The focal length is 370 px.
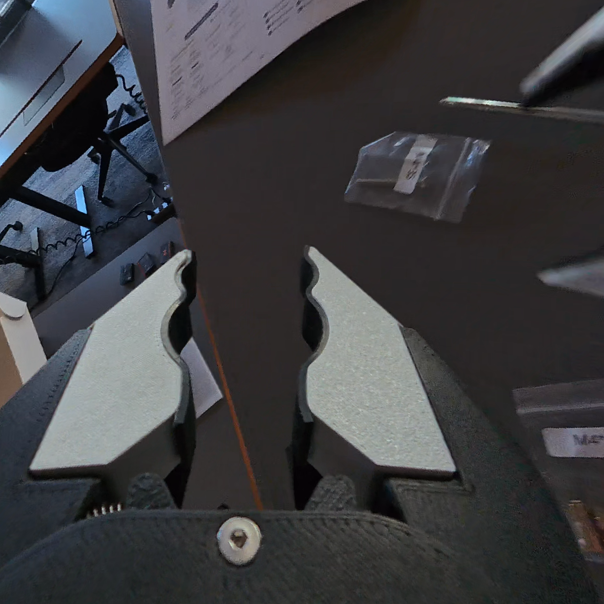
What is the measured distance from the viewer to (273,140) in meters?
0.241

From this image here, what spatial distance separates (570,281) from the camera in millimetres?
97

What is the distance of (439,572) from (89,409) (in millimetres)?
63

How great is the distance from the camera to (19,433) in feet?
0.206

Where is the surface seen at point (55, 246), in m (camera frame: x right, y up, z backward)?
(-1.710, 0.390, -2.293)

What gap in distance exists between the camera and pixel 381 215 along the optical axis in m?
0.205

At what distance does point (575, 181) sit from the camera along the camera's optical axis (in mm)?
175

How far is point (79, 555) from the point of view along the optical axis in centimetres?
4.7

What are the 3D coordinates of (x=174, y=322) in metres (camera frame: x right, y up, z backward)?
(-0.036, -0.005, -0.096)

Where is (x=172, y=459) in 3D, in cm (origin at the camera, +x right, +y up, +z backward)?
(-2.7, -3.1, -7.2)

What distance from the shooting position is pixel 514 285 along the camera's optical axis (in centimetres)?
17.7

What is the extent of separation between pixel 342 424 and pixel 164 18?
0.401 metres

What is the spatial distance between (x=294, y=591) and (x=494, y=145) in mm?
202

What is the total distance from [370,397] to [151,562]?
0.158 feet

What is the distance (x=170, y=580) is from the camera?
46 millimetres

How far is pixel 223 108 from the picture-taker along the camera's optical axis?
26.6 cm

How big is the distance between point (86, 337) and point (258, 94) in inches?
9.18
